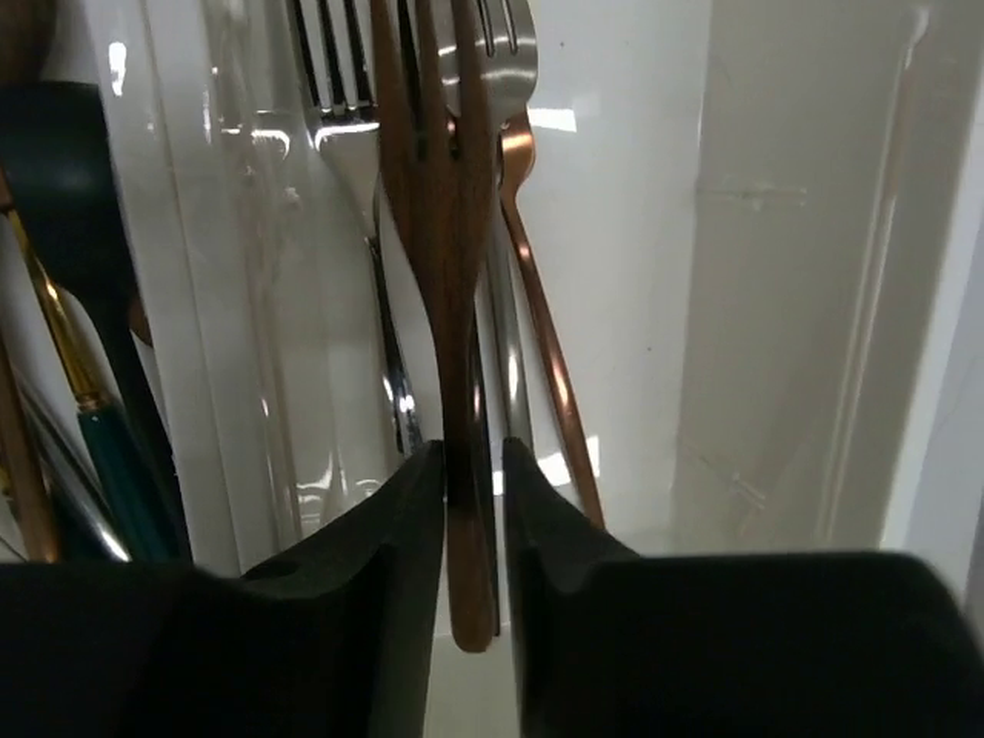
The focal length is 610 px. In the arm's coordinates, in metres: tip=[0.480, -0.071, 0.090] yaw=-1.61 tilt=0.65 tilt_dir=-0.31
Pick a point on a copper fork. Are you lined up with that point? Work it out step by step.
Copper fork: pixel (438, 232)
Where the gripper would land if it went straight down: (473, 452)
Offset right in the picture ≈ -0.007 m
Offset up in the picture ≈ 0.053 m
Picture right, in the arm's axes = (cos(yaw), sin(yaw)) = (cos(-1.61), sin(-1.61)) = (-0.039, -0.999)
Picture up, in the arm's axes = (-sin(yaw), cos(yaw)) = (0.999, -0.039)
Move = offset right * picture right + offset up * picture up = -0.007 * (-0.039, -0.999) + 0.053 * (0.999, -0.039) = (0.053, 0.005) m
New position = tip + move = (0.480, -0.071) + (0.053, 0.005) = (0.533, -0.066) m
Distance to move = sqrt(0.053^2 + 0.005^2) = 0.053 m
Lined up (within 0.02 m)? 0.053 >= 0.02, so no
